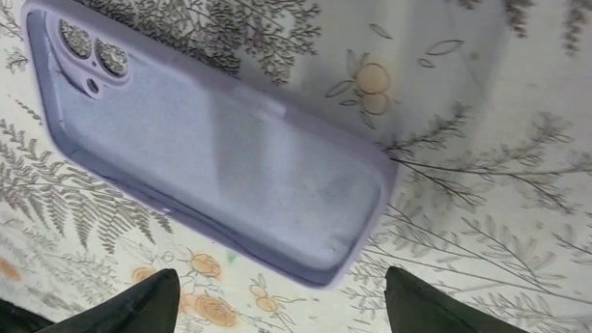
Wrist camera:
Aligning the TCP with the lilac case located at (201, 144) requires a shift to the left.
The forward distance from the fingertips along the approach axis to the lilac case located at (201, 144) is 5 cm.
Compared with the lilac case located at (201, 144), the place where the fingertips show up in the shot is lower.
